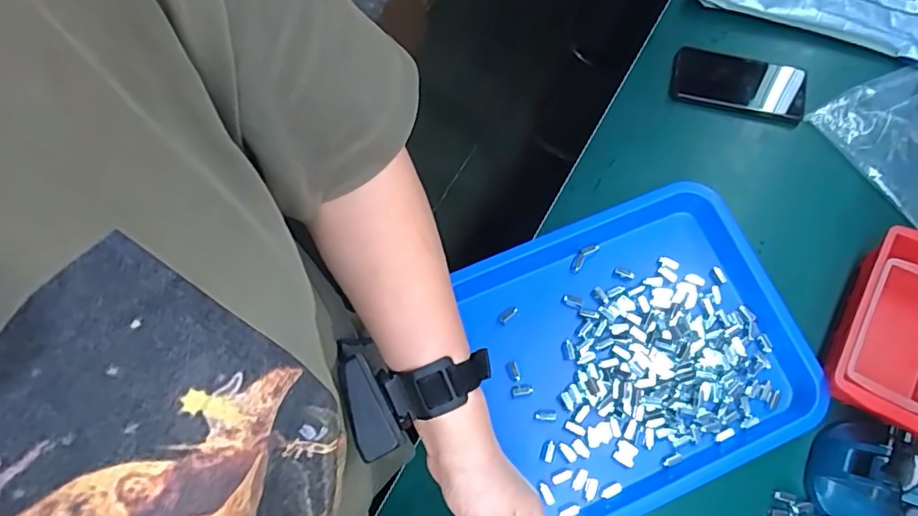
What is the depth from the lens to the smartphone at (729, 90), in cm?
68.9
